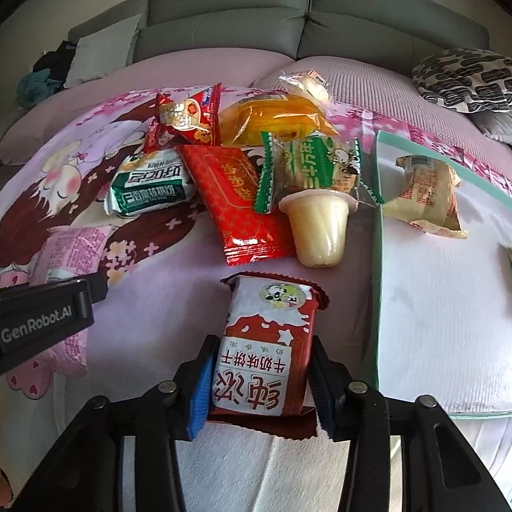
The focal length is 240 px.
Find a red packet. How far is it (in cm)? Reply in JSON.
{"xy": [260, 374], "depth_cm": 9.4}
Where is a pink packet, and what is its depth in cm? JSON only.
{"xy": [72, 251], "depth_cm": 11.4}
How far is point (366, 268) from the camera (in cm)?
14.4
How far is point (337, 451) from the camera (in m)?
0.09
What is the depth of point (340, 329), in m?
0.13
